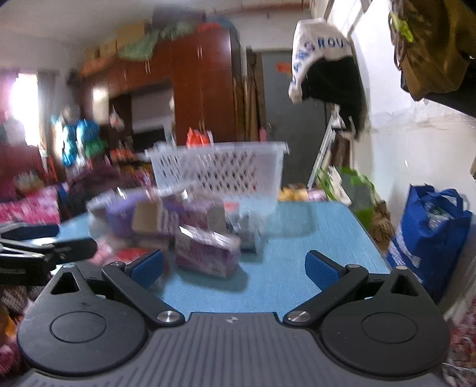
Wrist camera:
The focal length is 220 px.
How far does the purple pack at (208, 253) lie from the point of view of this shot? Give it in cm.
The purple pack at (208, 253) appears at a camera distance of 21.5 cm.
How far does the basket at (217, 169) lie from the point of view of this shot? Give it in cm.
The basket at (217, 169) appears at a camera distance of 39.7 cm.
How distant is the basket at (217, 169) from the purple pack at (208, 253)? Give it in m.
Straight-line distance, the purple pack at (208, 253) to the basket at (217, 169): 0.211 m.
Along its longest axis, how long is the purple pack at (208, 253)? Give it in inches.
The estimate for the length of the purple pack at (208, 253) is 2.7 in.
